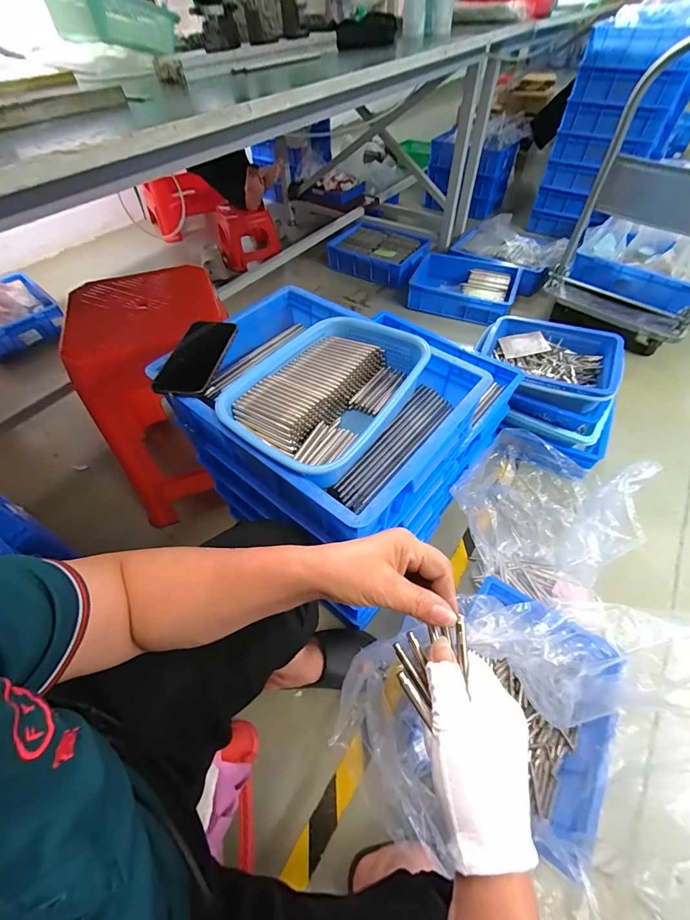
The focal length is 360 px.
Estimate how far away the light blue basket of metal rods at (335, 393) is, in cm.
52.6
